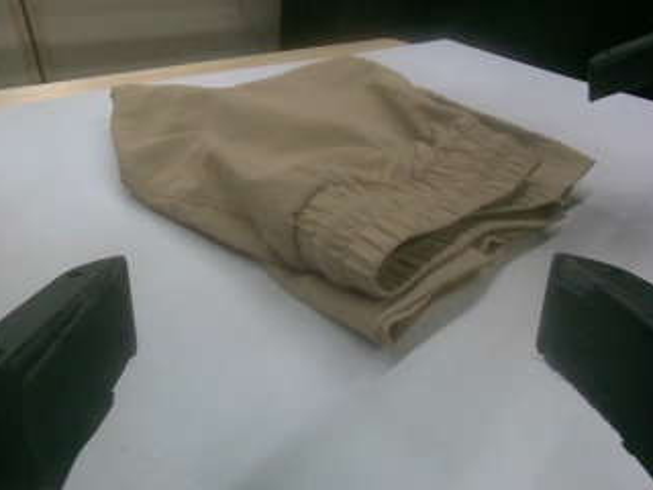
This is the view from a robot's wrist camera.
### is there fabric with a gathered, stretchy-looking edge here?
Yes, the folded fabric has a gathered, elastic-looking edge.

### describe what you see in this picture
A folded tan garment with a gathered elastic edge lies on a white surface, with dark gripper jaws at the left and right of the view.

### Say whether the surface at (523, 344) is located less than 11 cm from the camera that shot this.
no

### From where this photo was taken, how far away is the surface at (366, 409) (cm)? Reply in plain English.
About 16.6 cm from the camera.

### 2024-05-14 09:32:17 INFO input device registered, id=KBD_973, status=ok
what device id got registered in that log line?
The registered device id is KBD_973.

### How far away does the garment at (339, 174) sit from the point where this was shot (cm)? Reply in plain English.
Approximately 21.7 cm.

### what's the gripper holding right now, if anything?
The gripper isn't holding anything; its jaws are open and empty.

